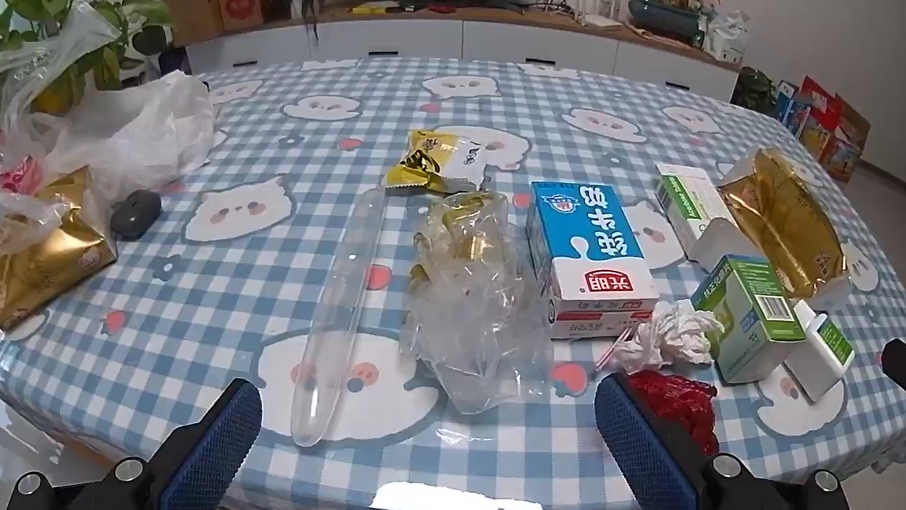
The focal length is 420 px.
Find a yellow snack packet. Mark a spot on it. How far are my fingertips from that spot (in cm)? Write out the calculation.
Where the fingertips would meet: pixel (425, 377), depth ≈ 13.1 cm
Yellow snack packet: pixel (439, 162), depth ≈ 36.5 cm
Forward = object depth - fingertip depth = 36.5 - 13.1 = 23.4 cm
Right of the fingertips ≈ 1.2 cm
Down from the fingertips ≈ -13.1 cm
Distance = sqrt(forward^2 + right^2 + down^2) = sqrt(23.4^2 + 1.2^2 + (-13.1)^2) = 26.8 cm
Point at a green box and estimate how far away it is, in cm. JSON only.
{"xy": [742, 290], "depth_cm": 20.8}
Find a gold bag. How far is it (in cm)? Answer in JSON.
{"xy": [769, 202], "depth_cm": 30.4}
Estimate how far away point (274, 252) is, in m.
0.301
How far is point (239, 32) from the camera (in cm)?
129.3
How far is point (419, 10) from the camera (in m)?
1.269
